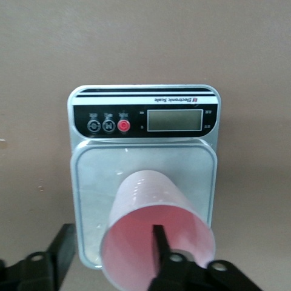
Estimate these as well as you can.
the small scale at x=95, y=182 offset from gripper (L/R) - 2.2 centimeters to the left
end effector to the small scale at x=95, y=182 axial - 7.6 centimeters
